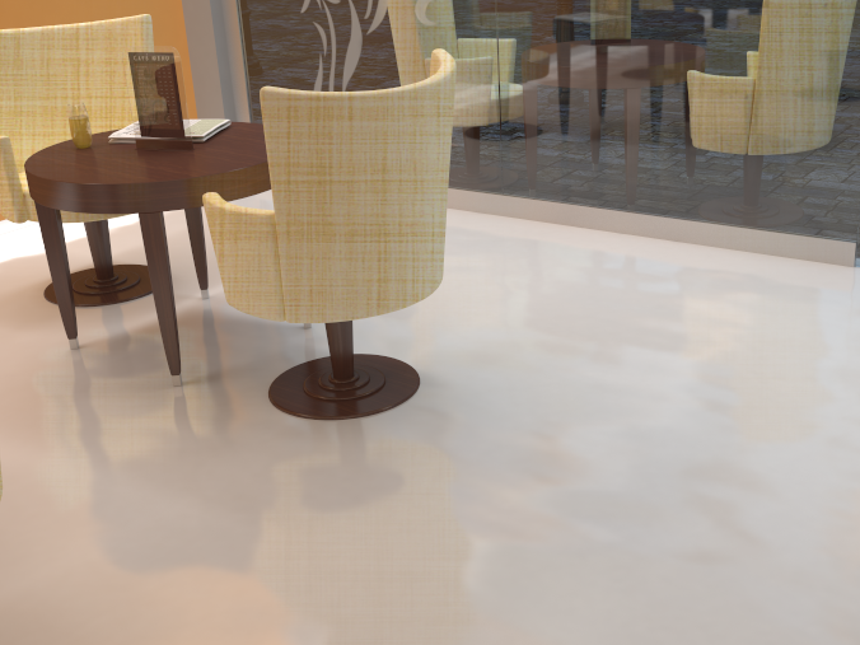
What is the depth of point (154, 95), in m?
3.665
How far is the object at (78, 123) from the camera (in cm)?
378.5
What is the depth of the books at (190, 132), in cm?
395.4
